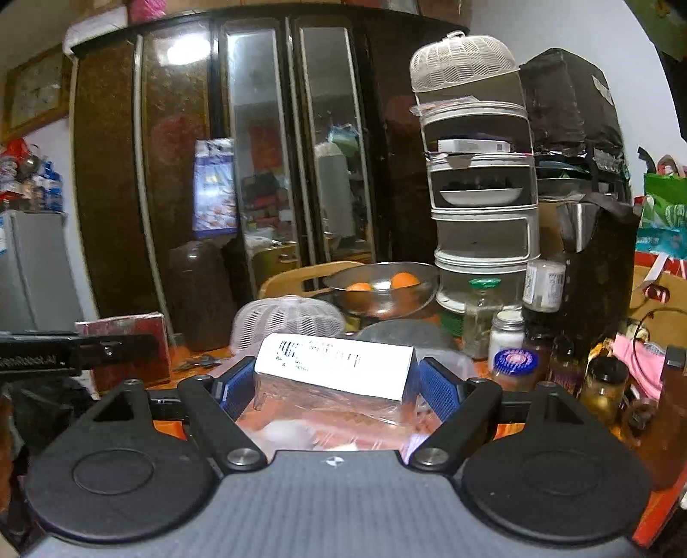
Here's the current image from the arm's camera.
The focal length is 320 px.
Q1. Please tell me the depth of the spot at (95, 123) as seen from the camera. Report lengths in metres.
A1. 0.874

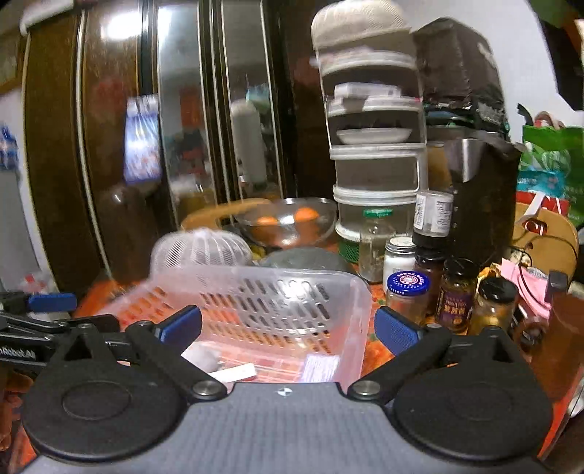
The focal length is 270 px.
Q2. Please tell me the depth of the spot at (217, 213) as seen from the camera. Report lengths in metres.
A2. 0.967

